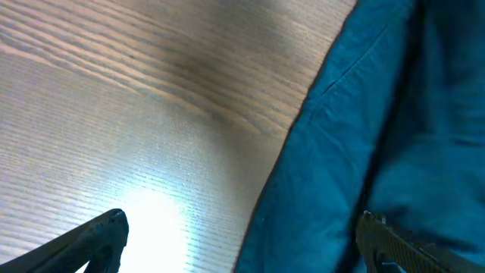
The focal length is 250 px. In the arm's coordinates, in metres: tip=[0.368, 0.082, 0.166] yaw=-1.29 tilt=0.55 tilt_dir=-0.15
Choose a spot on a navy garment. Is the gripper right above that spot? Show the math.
Navy garment: pixel (388, 131)
Where the gripper would land: (203, 174)
Offset right in the picture ≈ 0.242 m
Offset up in the picture ≈ 0.051 m
Picture right, in the arm's axes = (cos(yaw), sin(yaw)) = (cos(-1.29), sin(-1.29)) = (0.277, -0.961)
Picture up, in the arm's axes = (-sin(yaw), cos(yaw)) = (0.961, 0.277)
Move = offset right · picture right + offset up · picture up = 0.242 · (0.277, -0.961) + 0.051 · (0.961, 0.277) = (0.116, -0.218) m
Target = tip + move = (0.368, 0.082) + (0.116, -0.218) = (0.484, -0.136) m
Length of the move = √(0.116² + (-0.218)²) = 0.247 m
Lined up (within 0.02 m)? 0.247 ≥ 0.02, so no
